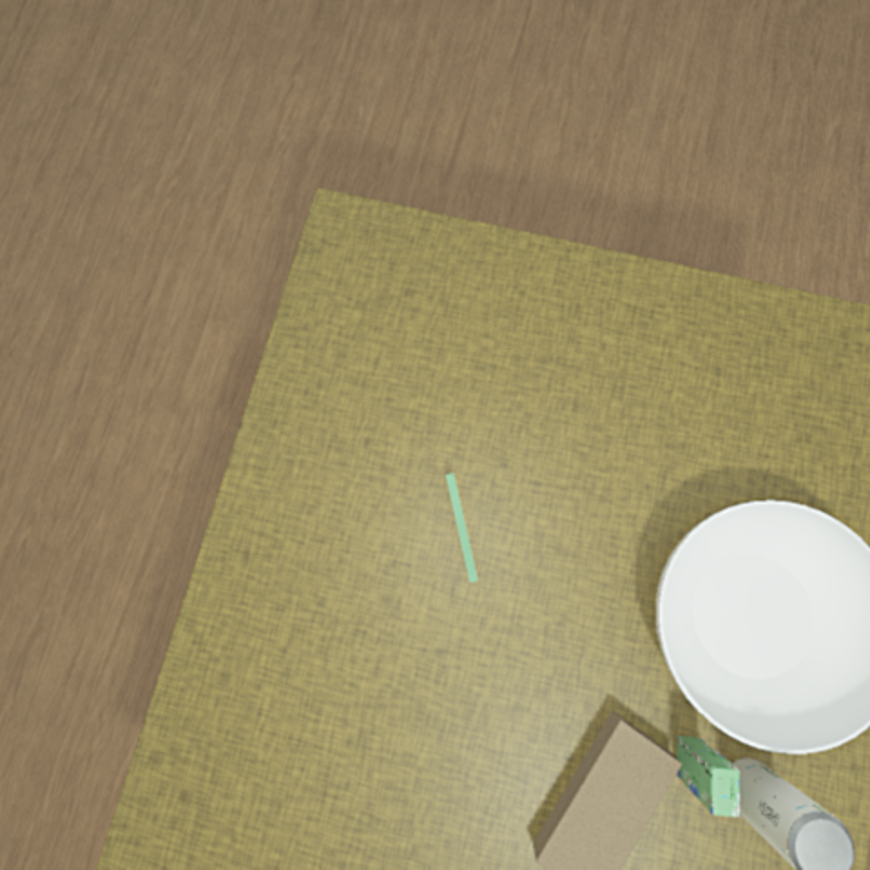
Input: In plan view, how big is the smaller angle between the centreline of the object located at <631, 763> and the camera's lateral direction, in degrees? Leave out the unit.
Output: 55
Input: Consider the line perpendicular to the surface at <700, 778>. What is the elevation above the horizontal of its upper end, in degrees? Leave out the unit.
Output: 0
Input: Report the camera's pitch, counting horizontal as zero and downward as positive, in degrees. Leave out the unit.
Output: 78
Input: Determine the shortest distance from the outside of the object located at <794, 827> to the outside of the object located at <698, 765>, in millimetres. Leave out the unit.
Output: 22
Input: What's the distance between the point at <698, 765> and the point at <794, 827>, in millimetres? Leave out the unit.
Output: 88
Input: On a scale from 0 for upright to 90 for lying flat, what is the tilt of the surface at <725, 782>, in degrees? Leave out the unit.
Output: 90
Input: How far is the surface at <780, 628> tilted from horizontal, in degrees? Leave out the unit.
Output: 0
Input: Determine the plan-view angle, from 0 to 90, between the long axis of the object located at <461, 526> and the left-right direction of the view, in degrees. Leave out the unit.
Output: 78
